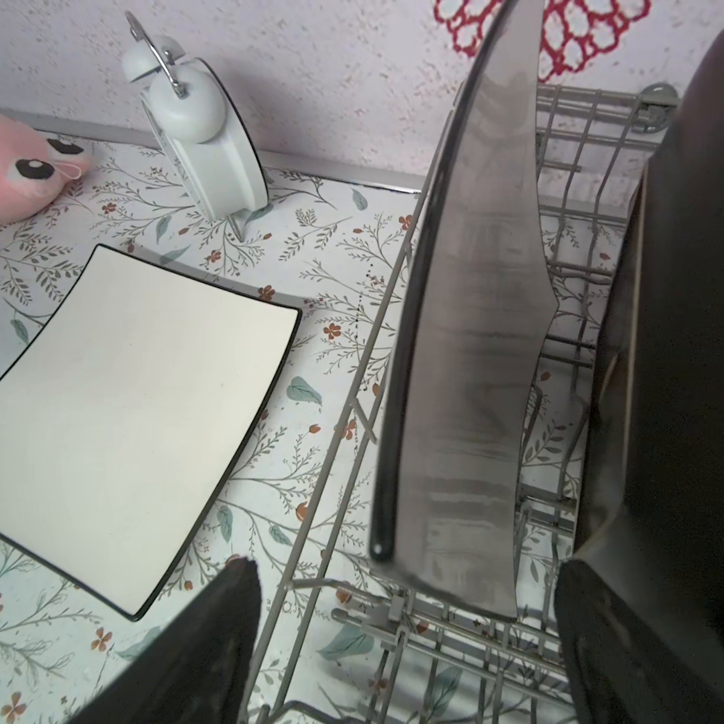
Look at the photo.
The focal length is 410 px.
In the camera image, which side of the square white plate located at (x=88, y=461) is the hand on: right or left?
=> right
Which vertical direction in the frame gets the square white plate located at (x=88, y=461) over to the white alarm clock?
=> up
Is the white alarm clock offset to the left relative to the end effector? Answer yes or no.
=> yes
